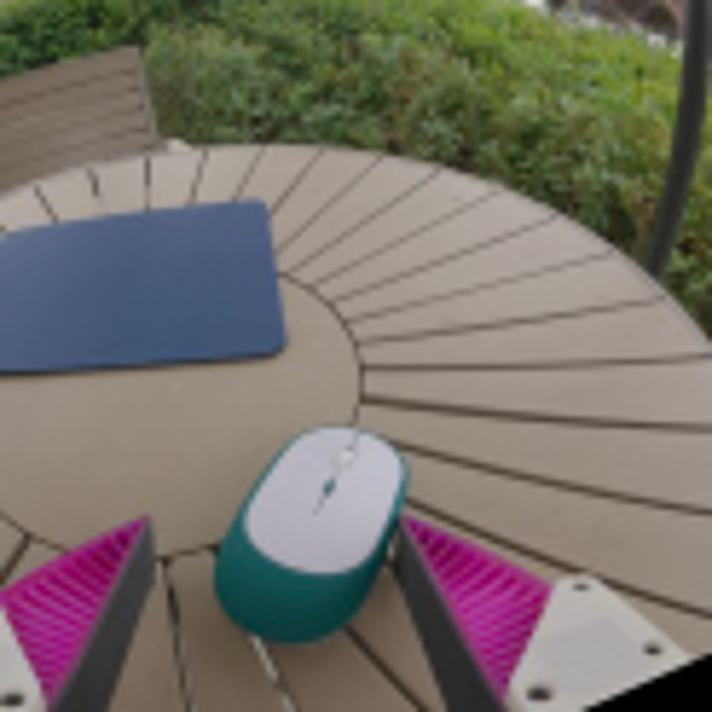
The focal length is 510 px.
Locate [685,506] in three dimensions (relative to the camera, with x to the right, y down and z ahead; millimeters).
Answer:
(180, 80, 216)

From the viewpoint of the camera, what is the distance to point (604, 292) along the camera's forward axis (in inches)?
14.20

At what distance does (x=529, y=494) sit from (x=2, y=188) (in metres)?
1.011

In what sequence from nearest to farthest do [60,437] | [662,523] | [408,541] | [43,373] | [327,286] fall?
[408,541]
[662,523]
[60,437]
[43,373]
[327,286]

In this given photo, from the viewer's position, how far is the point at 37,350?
0.890ft

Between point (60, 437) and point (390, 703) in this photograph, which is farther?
point (60, 437)

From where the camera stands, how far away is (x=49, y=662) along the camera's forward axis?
0.236 feet

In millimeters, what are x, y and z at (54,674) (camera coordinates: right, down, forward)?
(-54, 63, 69)

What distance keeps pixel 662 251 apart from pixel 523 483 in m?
0.691

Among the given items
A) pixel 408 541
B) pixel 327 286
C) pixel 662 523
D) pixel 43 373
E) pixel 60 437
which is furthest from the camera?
pixel 327 286

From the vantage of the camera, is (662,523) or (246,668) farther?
(662,523)

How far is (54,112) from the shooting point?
0.797 metres

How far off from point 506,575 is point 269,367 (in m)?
0.191

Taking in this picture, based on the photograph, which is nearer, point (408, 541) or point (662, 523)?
point (408, 541)

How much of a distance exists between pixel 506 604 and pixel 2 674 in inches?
4.25

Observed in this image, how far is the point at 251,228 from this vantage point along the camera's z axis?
393 millimetres

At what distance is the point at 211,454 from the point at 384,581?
0.335 feet

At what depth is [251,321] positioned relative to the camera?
0.995 ft

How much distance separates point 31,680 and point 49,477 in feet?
0.574

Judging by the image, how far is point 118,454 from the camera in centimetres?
22.6

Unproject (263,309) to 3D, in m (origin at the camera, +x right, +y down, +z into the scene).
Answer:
(-0.057, -0.029, 0.313)

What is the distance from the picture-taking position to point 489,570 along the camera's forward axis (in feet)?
0.409

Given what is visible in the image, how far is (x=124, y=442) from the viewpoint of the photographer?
23.2 cm
